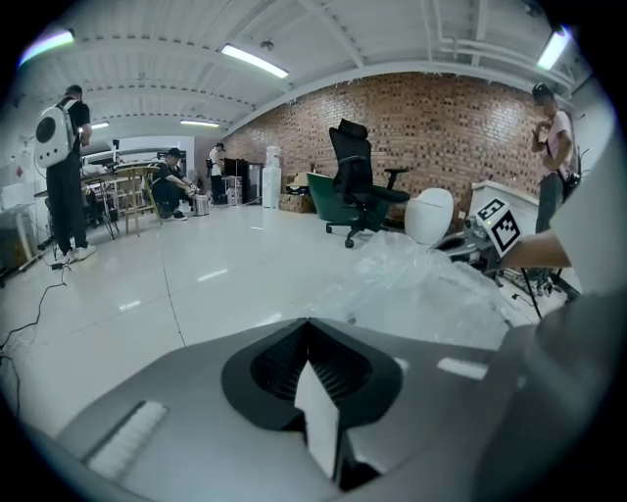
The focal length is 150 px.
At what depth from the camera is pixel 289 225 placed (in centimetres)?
163.1

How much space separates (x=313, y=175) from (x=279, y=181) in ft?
4.198

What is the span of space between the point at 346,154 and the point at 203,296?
1.430 m

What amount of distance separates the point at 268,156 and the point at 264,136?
105.1 centimetres

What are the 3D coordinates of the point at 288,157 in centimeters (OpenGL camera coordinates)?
(-43.2, 192.8, -279.3)

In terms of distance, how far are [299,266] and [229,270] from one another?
13.79 inches

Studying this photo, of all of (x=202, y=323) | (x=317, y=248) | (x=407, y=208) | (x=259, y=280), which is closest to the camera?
(x=202, y=323)

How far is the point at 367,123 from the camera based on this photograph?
5.710 feet

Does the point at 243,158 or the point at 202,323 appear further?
the point at 243,158

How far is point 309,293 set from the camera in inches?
22.04

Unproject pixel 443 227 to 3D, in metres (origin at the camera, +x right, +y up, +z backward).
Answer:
(1.393, 0.223, -1.222)

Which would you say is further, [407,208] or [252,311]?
[407,208]

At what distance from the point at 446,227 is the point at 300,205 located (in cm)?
207.1

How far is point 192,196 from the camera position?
1.855m

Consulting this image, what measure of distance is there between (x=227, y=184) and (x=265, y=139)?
5.603ft

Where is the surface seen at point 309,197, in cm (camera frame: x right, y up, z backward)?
(-0.2, 88.5, -244.3)

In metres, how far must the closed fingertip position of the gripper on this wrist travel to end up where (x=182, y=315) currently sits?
0.529

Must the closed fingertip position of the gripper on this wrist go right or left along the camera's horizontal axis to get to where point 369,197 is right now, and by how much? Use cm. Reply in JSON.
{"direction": "right", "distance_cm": 41.3}

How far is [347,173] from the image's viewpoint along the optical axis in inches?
38.83

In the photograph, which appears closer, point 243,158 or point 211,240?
point 211,240

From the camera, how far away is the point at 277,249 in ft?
3.119

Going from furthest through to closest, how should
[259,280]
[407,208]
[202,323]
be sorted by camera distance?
1. [407,208]
2. [259,280]
3. [202,323]

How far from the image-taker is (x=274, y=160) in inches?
105.06

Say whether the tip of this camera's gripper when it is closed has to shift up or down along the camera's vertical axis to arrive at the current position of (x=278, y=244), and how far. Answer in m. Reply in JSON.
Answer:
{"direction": "up", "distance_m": 0.087}

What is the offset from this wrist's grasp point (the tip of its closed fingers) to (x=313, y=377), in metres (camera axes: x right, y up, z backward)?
(0.003, -0.237, -0.162)

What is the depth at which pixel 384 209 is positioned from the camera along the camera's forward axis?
1639 millimetres

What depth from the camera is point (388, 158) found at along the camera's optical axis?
1751mm
